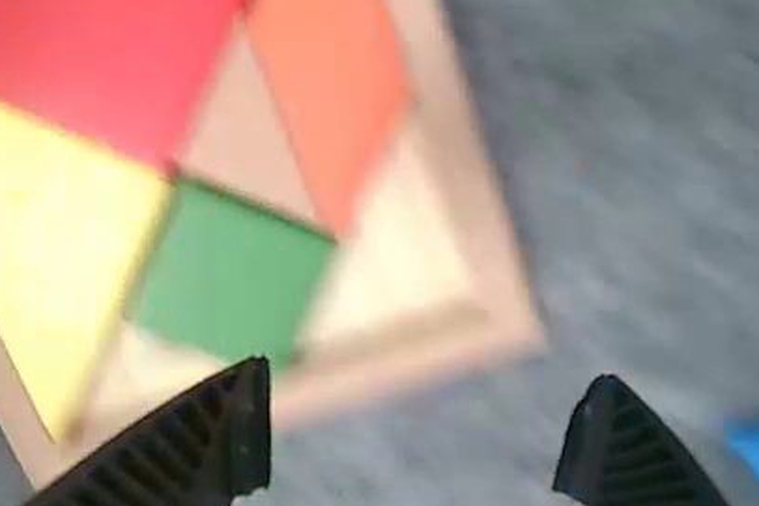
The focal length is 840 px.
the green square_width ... 3.6 cm.
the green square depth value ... 18.1 cm.
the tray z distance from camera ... 16.9 cm.
